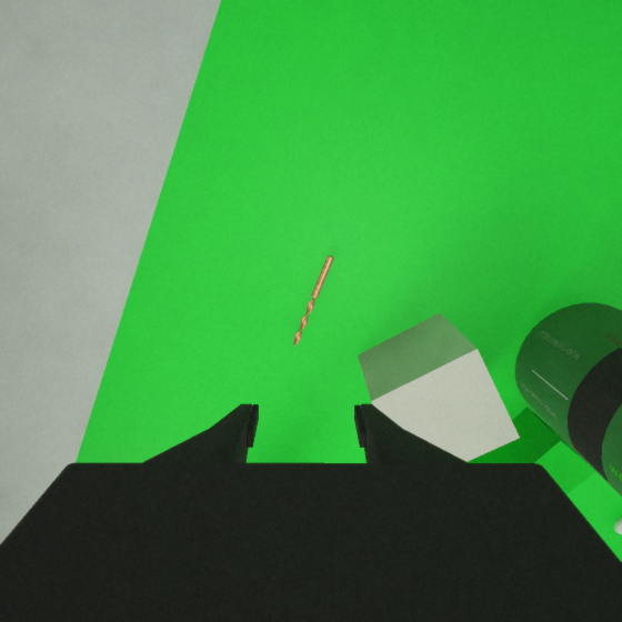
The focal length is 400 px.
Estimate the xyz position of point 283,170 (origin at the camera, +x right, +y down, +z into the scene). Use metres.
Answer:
(-0.013, -0.065, 0.187)

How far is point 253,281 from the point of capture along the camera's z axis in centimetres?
20.3

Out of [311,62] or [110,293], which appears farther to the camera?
[110,293]

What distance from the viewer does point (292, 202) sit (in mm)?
191

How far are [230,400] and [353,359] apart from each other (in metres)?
0.072

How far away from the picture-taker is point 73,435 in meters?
0.230

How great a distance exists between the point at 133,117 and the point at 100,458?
0.184 meters

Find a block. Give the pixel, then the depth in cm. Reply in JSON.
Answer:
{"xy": [438, 389], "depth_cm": 16.8}

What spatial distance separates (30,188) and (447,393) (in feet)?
0.692

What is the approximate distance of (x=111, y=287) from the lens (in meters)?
0.204

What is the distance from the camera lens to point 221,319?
208mm

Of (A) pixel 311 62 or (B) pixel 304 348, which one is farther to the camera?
(B) pixel 304 348

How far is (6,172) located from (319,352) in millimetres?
172

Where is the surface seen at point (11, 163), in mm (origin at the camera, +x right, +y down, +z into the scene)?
(-138, -68, 186)

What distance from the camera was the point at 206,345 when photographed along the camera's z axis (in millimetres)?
213

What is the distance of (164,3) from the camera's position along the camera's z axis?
0.552ft

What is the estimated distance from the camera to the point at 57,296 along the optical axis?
205mm
